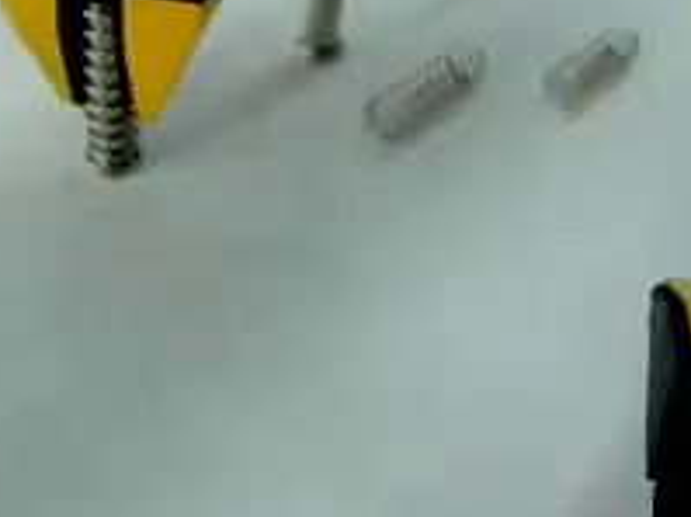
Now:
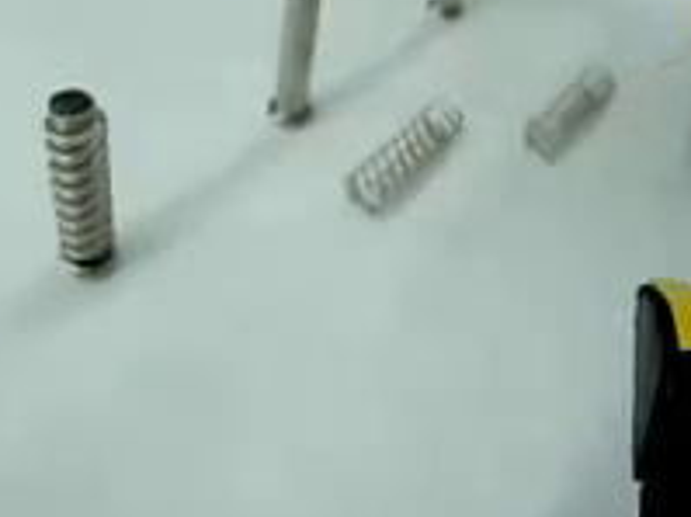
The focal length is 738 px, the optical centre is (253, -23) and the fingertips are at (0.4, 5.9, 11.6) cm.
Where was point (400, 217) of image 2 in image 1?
[417, 148]
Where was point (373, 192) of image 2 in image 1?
[391, 121]
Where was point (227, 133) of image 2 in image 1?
[255, 64]
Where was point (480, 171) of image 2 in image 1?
[498, 113]
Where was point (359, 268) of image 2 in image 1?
[374, 199]
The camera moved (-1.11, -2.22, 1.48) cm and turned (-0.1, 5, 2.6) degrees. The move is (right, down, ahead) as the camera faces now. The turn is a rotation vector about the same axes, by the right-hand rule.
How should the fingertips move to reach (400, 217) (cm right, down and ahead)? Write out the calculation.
Match in image 1: (417, 148)
Lens distortion: too large to triangulate
Estimated depth: about 21.7 cm
Right of the camera: about 4.6 cm
Down from the camera: about 7.5 cm
Offset = (right, down, depth) - fingertips = (4.6, 7.5, 21.7) - (0.4, 5.9, 11.6) = (4.2, 1.6, 10.1) cm
If I closed now, would that point be between the fingertips? no
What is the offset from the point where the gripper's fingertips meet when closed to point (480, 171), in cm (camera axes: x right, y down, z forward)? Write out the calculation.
Match in image 1: (498, 113)
Lens distortion: too large to triangulate
Estimated depth: about 23.6 cm
Right of the camera: about 7.7 cm
Down from the camera: about 6.6 cm
Offset = (right, down, depth) - fingertips = (7.7, 6.6, 23.6) - (0.4, 5.9, 11.6) = (7.3, 0.7, 12.0) cm
If I closed now, would that point be between the fingertips? no
